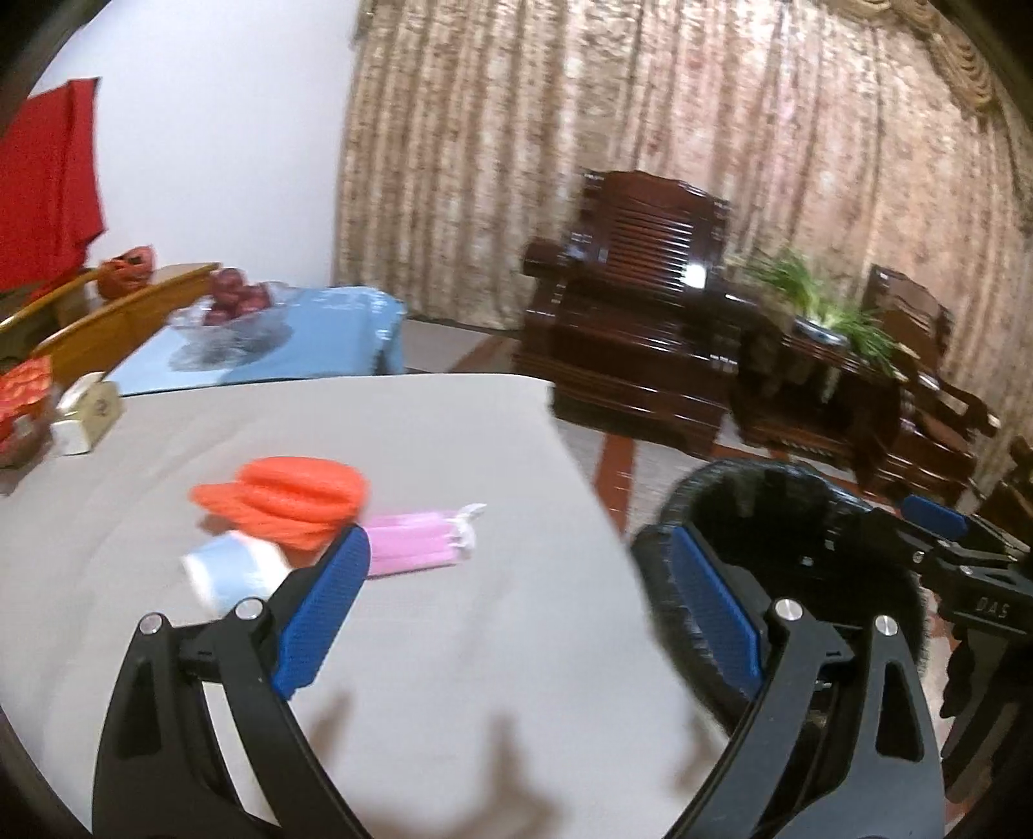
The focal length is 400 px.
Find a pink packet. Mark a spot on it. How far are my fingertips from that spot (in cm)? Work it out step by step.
Where the fingertips would meet: at (519, 527), depth ≈ 13.1 cm
Pink packet: at (414, 542), depth ≈ 27.2 cm
Ahead = object depth − fingertip depth = 27.2 − 13.1 = 14.1 cm
Right of the fingertips ≈ -7.6 cm
Down from the fingertips ≈ 5.1 cm
Distance = √(ahead² + right² + down²) = √(14.1² + (-7.6)² + 5.1²) = 16.8 cm
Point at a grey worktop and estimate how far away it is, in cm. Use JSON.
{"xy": [452, 645], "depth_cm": 22.8}
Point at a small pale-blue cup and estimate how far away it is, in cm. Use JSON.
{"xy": [233, 574], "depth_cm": 20.2}
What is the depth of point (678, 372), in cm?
126.3
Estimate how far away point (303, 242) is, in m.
1.937
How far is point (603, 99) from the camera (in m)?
1.467
